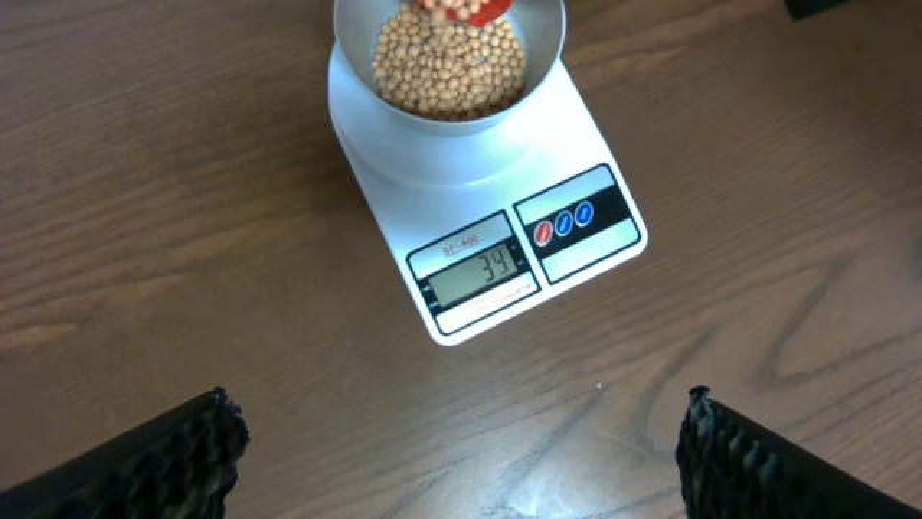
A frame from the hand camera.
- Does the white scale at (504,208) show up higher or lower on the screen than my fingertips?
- In the 2D image, the white scale at (504,208) appears higher than the fingertips.
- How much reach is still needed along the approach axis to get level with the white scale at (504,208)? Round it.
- 20 cm along the approach axis.
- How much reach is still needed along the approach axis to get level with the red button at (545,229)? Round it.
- 20 cm along the approach axis.
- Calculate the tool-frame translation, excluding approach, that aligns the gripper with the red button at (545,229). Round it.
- The in-plane displacement from the gripper axis to the red button at (545,229) amounts to 5 cm to the right and 4 cm down.
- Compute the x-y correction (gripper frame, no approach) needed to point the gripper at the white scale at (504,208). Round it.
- Go 3 cm to the right and 3 cm down.
